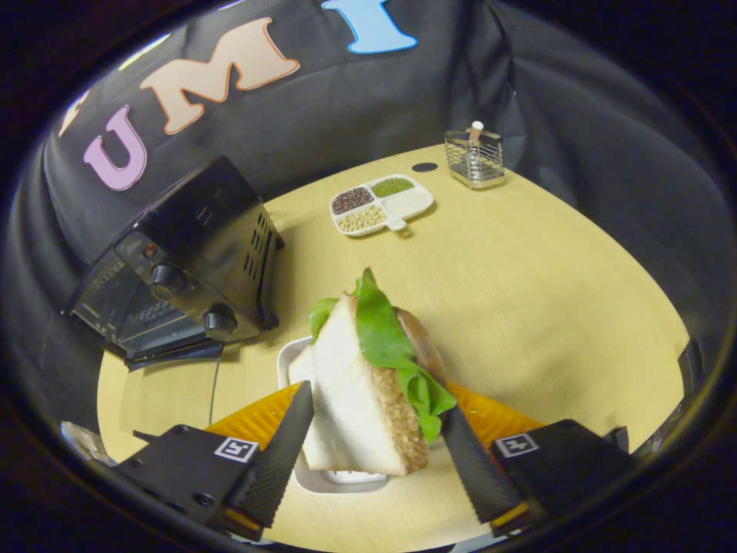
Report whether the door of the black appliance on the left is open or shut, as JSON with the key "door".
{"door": "open"}
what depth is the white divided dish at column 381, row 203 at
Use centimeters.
36.5 cm.
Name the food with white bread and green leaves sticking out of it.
A sandwich
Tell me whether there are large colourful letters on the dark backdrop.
Yes, large colourful letters are on the dark backdrop.
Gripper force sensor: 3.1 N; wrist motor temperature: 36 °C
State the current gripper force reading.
The gripper force reading is 3.1 N.
